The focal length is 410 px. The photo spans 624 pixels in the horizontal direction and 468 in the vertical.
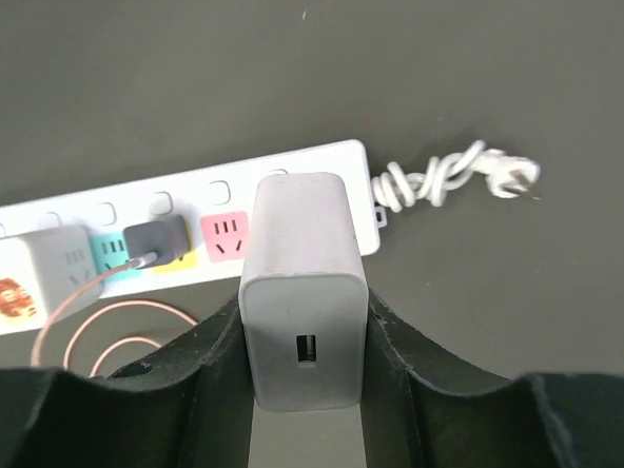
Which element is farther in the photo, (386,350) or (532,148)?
(532,148)

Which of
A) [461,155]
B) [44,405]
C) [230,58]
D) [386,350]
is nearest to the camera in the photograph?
[44,405]

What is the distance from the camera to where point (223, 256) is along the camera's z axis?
29.1 cm

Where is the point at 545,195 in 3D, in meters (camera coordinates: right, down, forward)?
(0.172, -0.028, 0.300)

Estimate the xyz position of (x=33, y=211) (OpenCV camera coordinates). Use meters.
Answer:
(-0.198, -0.016, 0.293)

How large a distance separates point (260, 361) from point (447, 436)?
64mm

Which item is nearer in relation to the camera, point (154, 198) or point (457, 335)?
point (154, 198)

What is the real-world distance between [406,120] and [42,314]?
266 mm

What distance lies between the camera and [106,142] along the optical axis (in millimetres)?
315

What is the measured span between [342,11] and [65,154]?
9.19 inches

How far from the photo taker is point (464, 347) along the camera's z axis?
0.32 m

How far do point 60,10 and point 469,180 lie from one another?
0.33 metres

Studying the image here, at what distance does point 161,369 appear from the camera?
0.241 ft

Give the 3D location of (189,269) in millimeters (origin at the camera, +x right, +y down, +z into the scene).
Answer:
(-87, 25, 293)

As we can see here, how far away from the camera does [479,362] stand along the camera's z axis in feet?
1.05

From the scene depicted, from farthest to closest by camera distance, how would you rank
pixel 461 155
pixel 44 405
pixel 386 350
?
1. pixel 461 155
2. pixel 386 350
3. pixel 44 405

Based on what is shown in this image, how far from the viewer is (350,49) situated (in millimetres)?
294

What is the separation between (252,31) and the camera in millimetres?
297

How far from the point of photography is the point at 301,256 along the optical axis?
0.335ft

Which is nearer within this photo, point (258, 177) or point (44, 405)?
point (44, 405)

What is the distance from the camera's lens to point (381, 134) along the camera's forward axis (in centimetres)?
30.1

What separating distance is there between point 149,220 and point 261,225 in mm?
200

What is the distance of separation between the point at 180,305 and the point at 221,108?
0.16 m
